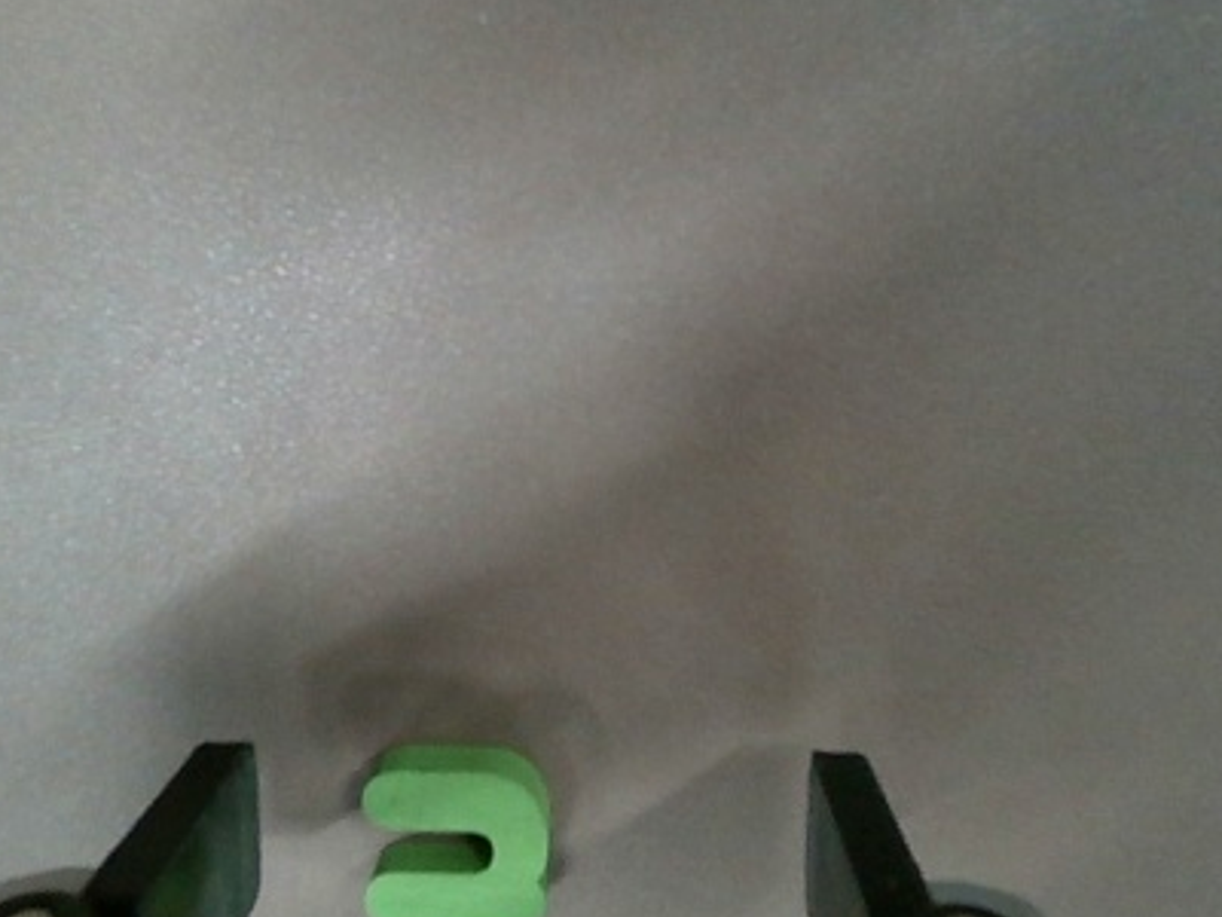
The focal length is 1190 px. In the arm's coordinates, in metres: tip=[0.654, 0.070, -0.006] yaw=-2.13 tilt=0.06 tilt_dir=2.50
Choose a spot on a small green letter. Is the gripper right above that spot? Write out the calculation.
Small green letter: at (453, 832)
Spot straight below the gripper: (531, 827)
Offset right in the image: about -0.011 m
Offset up in the image: about 0.000 m
Image right, in the arm's axes = (cos(yaw), sin(yaw)) = (cos(-2.13), sin(-2.13)) = (-0.531, -0.848)
Image up, in the arm's axes = (-sin(yaw), cos(yaw)) = (0.848, -0.531)
Move = offset right * image right + offset up * image up = -0.011 * (-0.531, -0.848) + 0.000 * (0.848, -0.531) = (0.006, 0.009) m
Target = tip + move = (0.654, 0.070) + (0.006, 0.009) = (0.660, 0.079) m
Distance to move = sqrt(0.006^2 + 0.009^2) = 0.011 m
Lined up (within 0.02 m)? 0.011 < 0.02, so yes
